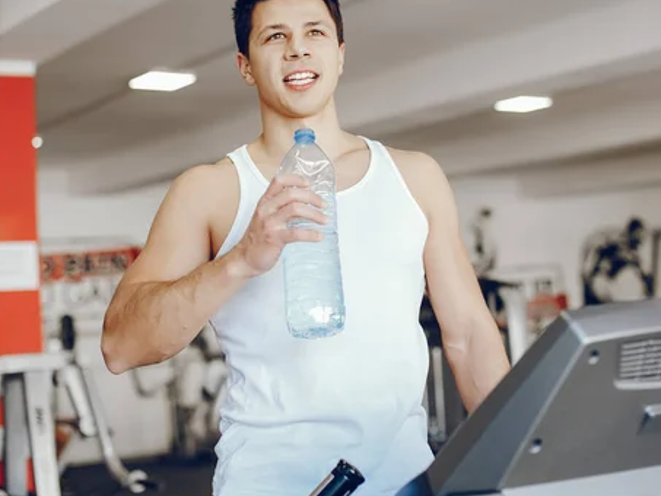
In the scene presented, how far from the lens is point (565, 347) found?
648 mm

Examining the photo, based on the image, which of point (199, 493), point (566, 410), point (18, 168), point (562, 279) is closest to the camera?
point (566, 410)

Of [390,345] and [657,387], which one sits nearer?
[657,387]

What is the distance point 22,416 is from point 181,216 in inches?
125

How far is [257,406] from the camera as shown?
1.18 metres

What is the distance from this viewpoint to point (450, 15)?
4.82 meters

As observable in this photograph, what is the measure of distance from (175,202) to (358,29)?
389cm

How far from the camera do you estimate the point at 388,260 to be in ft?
3.97

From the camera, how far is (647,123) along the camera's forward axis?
24.1ft

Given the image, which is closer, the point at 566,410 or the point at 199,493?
the point at 566,410

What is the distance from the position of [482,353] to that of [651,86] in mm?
5877

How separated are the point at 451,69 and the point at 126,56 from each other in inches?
67.4

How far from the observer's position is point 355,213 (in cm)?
121

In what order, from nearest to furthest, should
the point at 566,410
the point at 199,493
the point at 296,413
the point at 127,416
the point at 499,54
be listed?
1. the point at 566,410
2. the point at 296,413
3. the point at 499,54
4. the point at 199,493
5. the point at 127,416

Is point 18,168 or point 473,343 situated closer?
point 473,343

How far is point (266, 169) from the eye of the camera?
1270mm

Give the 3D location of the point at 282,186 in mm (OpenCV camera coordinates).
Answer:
(-42, -54, 914)

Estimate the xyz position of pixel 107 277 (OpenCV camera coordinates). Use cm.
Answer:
(-198, 26, 928)

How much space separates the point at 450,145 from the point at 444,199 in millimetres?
7662

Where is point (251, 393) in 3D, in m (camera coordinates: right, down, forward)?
(-0.09, 0.17, 1.20)

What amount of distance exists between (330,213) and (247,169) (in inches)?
5.4

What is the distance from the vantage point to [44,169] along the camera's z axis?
9.17m

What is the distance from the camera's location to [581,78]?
5.10 metres
